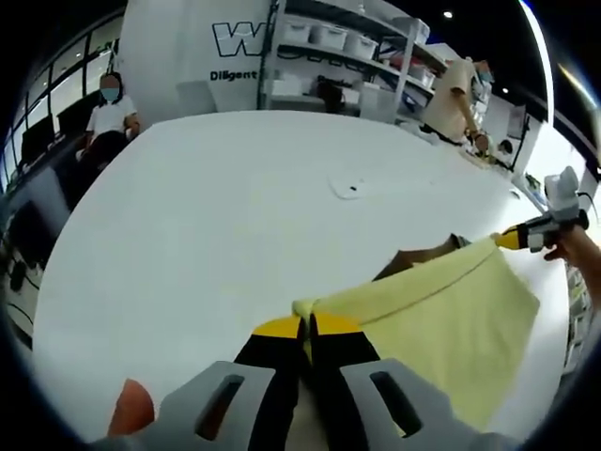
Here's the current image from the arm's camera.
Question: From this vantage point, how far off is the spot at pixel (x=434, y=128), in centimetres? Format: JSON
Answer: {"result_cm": 105.6}

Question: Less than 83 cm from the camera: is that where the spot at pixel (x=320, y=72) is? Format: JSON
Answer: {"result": false}

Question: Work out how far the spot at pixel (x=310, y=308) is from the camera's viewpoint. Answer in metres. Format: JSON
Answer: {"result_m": 0.118}

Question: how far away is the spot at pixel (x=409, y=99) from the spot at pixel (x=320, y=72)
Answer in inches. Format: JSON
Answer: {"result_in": 64.3}

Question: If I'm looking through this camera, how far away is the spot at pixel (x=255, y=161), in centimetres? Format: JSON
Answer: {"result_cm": 30.9}

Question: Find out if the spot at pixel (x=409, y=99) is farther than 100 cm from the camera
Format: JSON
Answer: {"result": true}

